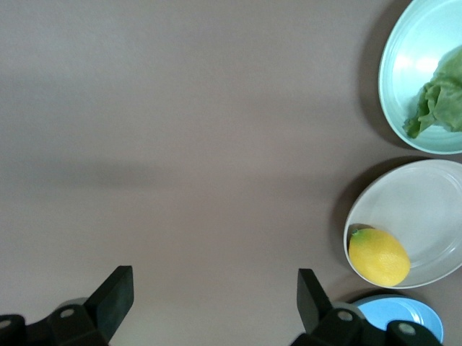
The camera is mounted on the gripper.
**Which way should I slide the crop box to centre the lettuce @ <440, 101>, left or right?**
Right.

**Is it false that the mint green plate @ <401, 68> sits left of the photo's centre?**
Yes.

